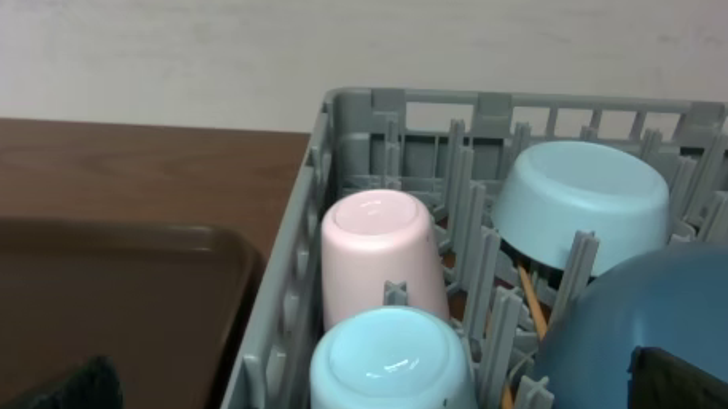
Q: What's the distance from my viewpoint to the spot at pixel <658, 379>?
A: approx. 86 mm
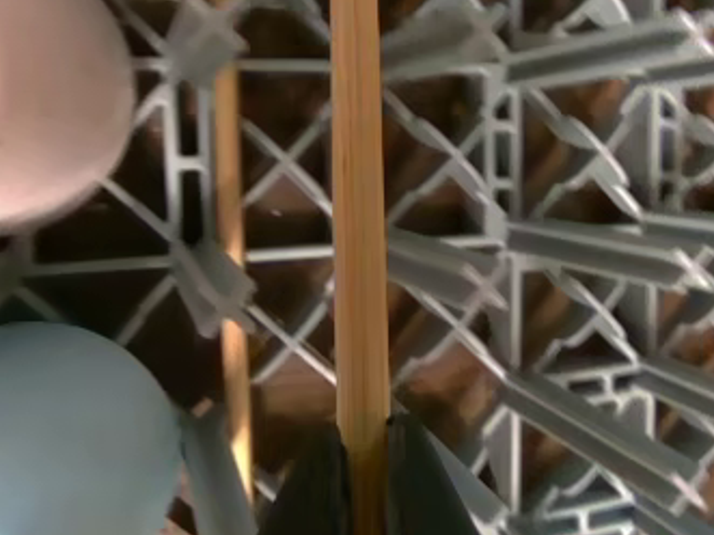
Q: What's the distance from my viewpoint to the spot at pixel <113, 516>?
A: approx. 139 mm
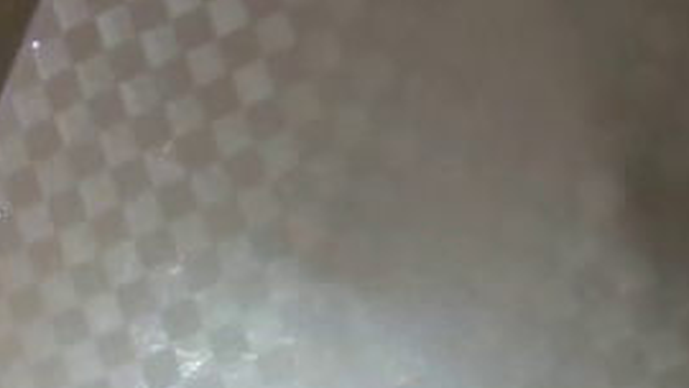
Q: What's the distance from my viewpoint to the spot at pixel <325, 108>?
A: approx. 269 mm
